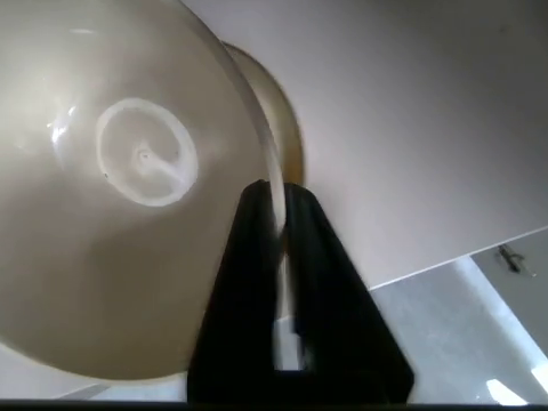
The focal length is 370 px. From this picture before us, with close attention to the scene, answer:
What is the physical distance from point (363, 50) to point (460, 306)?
0.443 meters

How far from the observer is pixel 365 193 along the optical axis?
17.3 cm

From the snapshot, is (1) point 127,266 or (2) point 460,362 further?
(2) point 460,362

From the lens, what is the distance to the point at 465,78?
0.168m

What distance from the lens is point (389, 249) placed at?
6.57 inches

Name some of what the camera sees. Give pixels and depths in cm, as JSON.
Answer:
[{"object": "bowl", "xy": [91, 170], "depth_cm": 18.2}]

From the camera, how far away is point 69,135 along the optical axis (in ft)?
0.573

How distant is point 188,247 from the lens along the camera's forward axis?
17.4 centimetres

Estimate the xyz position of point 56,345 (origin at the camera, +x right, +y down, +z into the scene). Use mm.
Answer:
(-94, 61, 155)

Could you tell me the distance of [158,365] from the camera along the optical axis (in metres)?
0.146

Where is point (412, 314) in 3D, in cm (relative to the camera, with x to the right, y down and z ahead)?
(18.9, 15.0, 52.7)

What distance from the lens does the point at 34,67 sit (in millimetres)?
152

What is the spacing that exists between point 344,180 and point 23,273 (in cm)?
15.3

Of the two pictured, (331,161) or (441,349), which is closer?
(331,161)

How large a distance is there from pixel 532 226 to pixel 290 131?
10.9cm

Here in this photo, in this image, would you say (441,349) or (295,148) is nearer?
(295,148)

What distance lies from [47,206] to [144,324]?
0.245ft

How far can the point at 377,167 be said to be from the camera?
0.173 m
